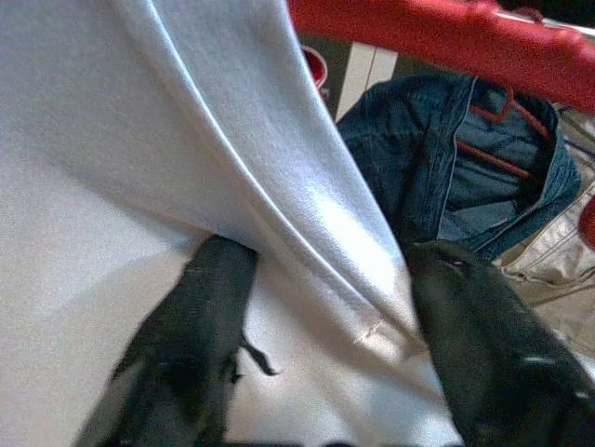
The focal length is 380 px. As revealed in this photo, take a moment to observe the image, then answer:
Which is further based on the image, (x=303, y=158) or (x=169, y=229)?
(x=169, y=229)

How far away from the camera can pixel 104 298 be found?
0.336 feet

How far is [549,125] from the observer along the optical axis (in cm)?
53.1

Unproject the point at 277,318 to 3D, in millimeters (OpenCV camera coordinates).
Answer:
(-6, 26, 100)

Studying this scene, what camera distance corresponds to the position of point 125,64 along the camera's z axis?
0.211 ft

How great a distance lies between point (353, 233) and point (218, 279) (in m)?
0.029

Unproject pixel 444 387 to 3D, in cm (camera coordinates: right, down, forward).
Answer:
(3.1, 3.5, 8.0)

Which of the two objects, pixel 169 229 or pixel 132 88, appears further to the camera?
pixel 169 229

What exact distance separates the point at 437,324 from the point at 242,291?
4.5 centimetres

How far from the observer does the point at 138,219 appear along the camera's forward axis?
0.095 metres

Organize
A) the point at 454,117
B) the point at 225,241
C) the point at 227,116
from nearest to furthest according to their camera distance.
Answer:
the point at 227,116 < the point at 225,241 < the point at 454,117

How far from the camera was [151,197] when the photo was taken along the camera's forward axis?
8.7 centimetres

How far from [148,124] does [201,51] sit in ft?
0.059

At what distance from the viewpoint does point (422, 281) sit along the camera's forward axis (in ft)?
0.297

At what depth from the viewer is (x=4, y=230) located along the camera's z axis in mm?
93

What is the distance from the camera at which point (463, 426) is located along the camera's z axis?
0.227 ft

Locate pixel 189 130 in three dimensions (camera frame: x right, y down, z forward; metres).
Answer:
(-0.020, -0.016, 0.067)

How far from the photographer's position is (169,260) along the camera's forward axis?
99mm

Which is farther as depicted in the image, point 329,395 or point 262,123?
point 329,395

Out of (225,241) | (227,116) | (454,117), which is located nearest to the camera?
(227,116)

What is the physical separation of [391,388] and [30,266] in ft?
0.320

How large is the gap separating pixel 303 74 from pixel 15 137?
0.065m

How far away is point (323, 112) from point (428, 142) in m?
0.554
